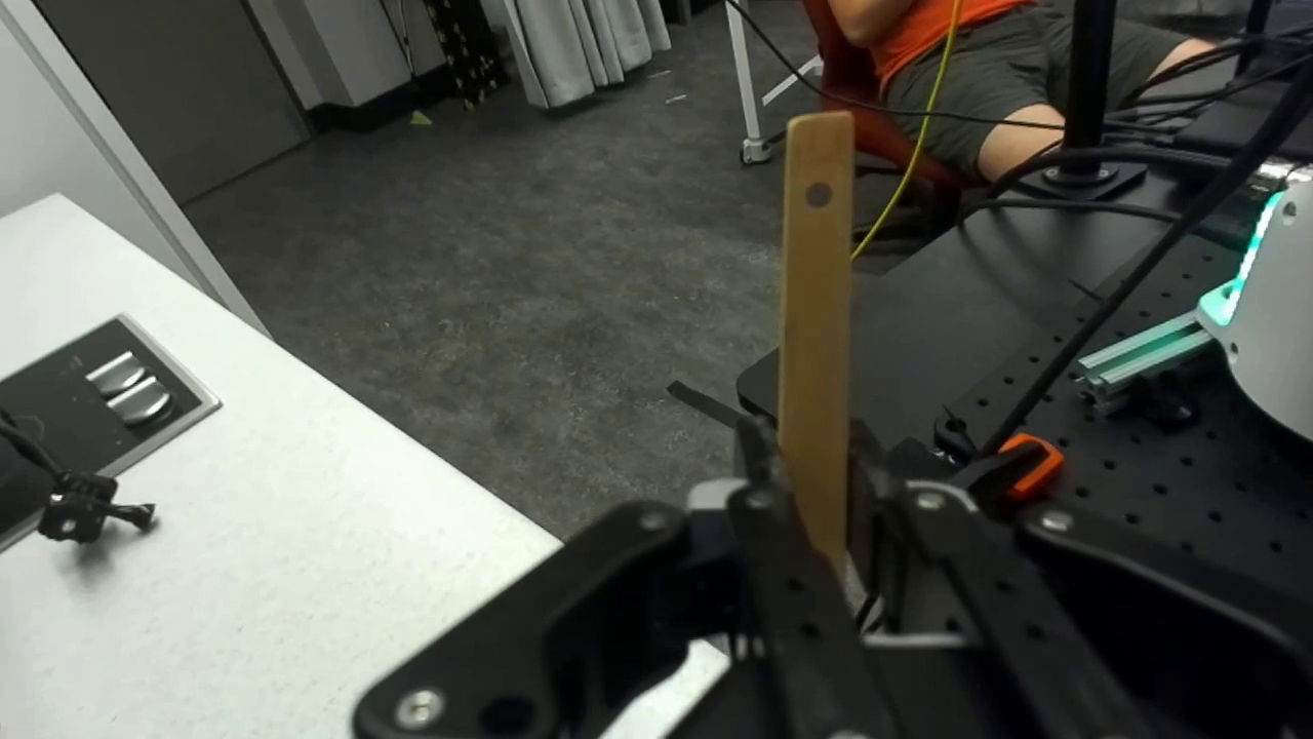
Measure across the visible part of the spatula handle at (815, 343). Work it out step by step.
True size ≈ 1.3 cm
Edge pixels: (780, 343), (849, 344)
Size in the image = sqrt((849 - 780)^2 + (344 - 343)^2) = 69 px
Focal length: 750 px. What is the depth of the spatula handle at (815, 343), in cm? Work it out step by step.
Depth = focal length * true size / size in the image = 750 * 1.3 / 69 = 14.1 cm
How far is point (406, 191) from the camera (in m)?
3.554
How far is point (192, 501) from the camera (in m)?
0.539
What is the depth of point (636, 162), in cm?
314.4
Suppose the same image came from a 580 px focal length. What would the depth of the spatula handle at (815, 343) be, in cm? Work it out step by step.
Depth = focal length * true size / size in the image = 580 * 1.3 / 69 = 10.9 cm
